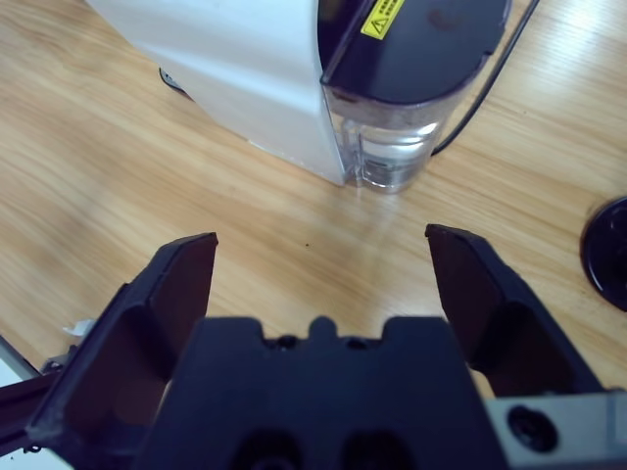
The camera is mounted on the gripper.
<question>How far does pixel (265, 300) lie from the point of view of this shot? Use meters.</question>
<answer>approximately 0.317 meters</answer>
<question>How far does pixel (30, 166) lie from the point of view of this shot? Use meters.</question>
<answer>approximately 0.394 meters</answer>
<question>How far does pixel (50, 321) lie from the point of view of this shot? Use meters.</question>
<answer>approximately 0.362 meters</answer>
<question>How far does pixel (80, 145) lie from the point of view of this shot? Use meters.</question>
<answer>approximately 0.382 meters</answer>
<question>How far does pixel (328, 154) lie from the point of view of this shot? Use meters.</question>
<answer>approximately 0.232 meters</answer>
